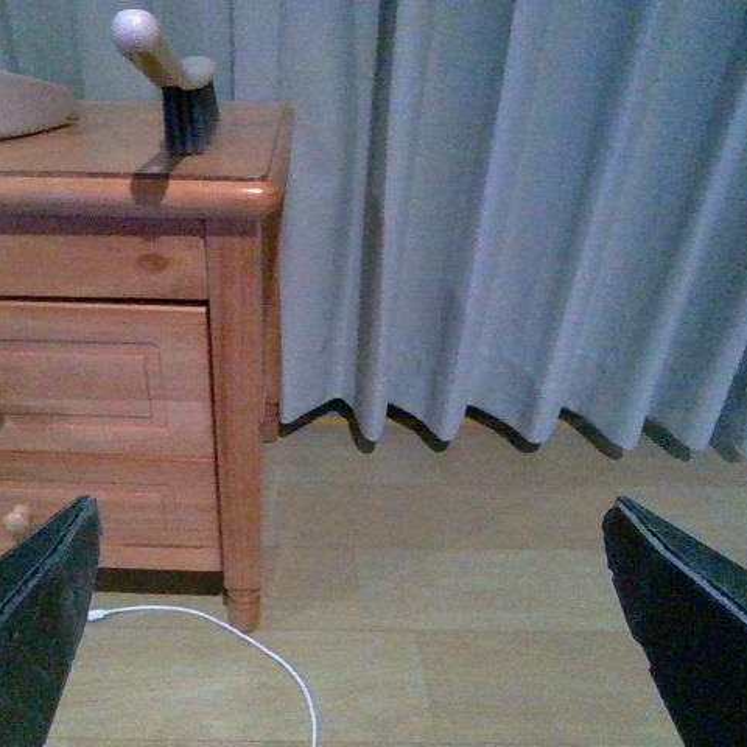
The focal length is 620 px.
[INFO] the pale handle at pixel x=136, y=31 distance from viewpoint: 13.5 inches
[INFO] left or right the pale handle at pixel x=136, y=31: Left
